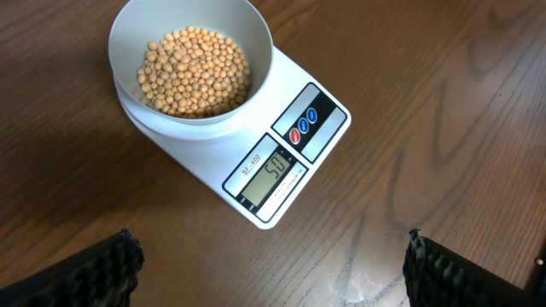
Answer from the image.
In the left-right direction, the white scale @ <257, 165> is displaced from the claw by 1.7 cm left.
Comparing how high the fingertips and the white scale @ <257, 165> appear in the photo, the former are lower.
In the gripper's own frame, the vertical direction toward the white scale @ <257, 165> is down.
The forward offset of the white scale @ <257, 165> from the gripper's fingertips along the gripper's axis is 15.9 cm.
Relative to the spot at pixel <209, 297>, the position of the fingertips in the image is higher.
